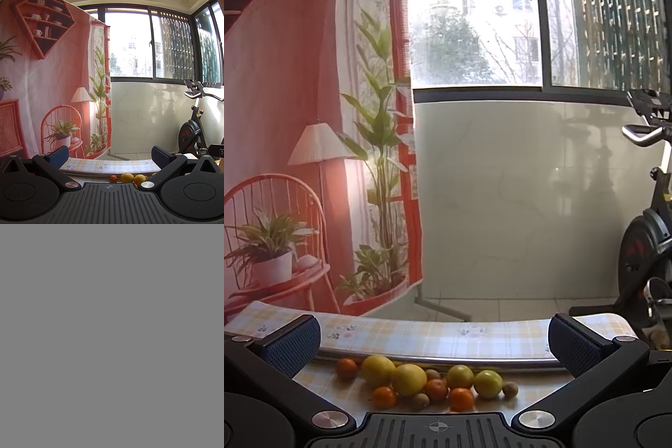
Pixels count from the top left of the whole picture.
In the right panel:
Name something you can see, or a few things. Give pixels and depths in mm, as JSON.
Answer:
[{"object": "big yellow citrus", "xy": [409, 380], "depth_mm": 507}]

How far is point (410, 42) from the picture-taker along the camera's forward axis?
1.305 m

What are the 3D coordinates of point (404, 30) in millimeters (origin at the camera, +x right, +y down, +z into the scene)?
(-171, -783, 1263)

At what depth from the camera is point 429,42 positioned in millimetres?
1529

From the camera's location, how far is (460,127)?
1.531 metres

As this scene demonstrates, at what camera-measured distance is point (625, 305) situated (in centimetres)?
136.0

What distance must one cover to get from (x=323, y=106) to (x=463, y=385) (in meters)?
0.915

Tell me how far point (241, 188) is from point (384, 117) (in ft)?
1.997

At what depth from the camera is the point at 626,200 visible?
1549 millimetres

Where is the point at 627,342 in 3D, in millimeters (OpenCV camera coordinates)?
(50, 32, 85)

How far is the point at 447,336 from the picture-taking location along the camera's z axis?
694 millimetres

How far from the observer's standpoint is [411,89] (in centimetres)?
135.7

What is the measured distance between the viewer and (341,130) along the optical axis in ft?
3.628

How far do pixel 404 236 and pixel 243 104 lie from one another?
0.837 metres

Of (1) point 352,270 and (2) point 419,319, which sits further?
(2) point 419,319

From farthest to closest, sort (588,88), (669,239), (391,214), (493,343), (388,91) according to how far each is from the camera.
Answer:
(588,88)
(391,214)
(388,91)
(669,239)
(493,343)

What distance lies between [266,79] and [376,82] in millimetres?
446

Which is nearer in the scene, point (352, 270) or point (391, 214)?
point (352, 270)
